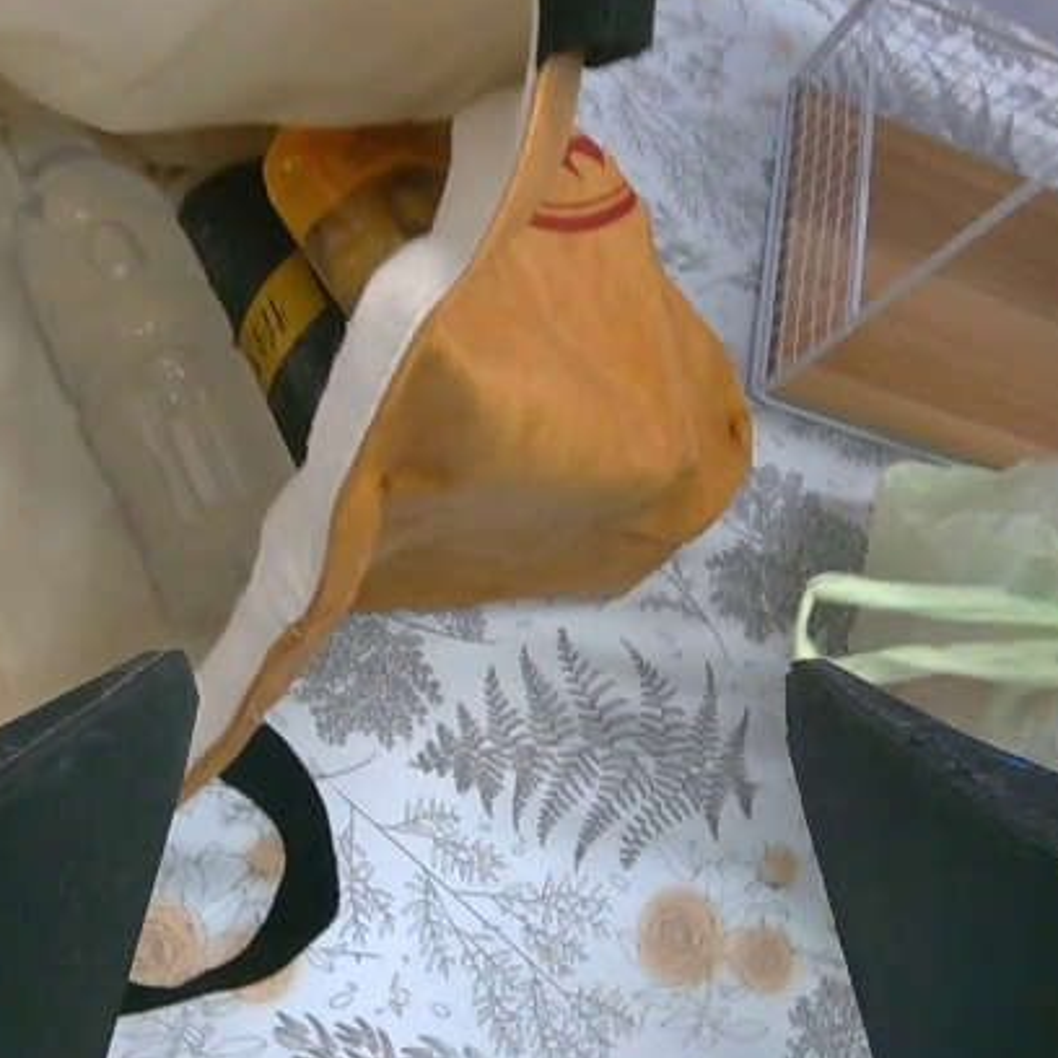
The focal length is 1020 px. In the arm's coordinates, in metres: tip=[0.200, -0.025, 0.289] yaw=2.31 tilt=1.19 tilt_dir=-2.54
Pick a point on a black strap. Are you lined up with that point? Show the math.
Black strap: at (296, 862)
Spot straight below the gripper: (269, 791)
Offset right in the picture ≈ 0.013 m
Offset up in the picture ≈ -0.026 m
Picture right, in the arm's axes = (cos(yaw), sin(yaw)) = (cos(2.31), sin(2.31)) = (-0.674, 0.739)
Picture up, in the arm's axes = (-sin(yaw), cos(yaw)) = (-0.739, -0.674)
Move = offset right × picture right + offset up × picture up = 0.013 × (-0.674, 0.739) + (-0.026) × (-0.739, -0.674) = (0.010, 0.027) m
New position = tip + move = (0.200, -0.025) + (0.010, 0.027) = (0.210, 0.002) m
Length of the move = √(0.010² + 0.027²) = 0.029 m
Lined up (within 0.02 m)? 0.029 ≥ 0.02, so no
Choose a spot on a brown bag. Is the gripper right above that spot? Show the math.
Brown bag: at (543, 447)
Spot straight below the gripper: (269, 791)
Offset right in the picture ≈ 0.034 m
Offset up in the picture ≈ 0.067 m
Picture right, in the arm's axes = (cos(yaw), sin(yaw)) = (cos(2.31), sin(2.31)) = (-0.674, 0.739)
Picture up, in the arm's axes = (-sin(yaw), cos(yaw)) = (-0.739, -0.674)
Move = offset right × picture right + offset up × picture up = 0.034 × (-0.674, 0.739) + 0.067 × (-0.739, -0.674) = (-0.072, -0.020) m
New position = tip + move = (0.200, -0.025) + (-0.072, -0.020) = (0.128, -0.045) m
Length of the move = √((-0.072)² + (-0.020)²) = 0.075 m
Lined up (within 0.02 m)? 0.075 ≥ 0.02, so no
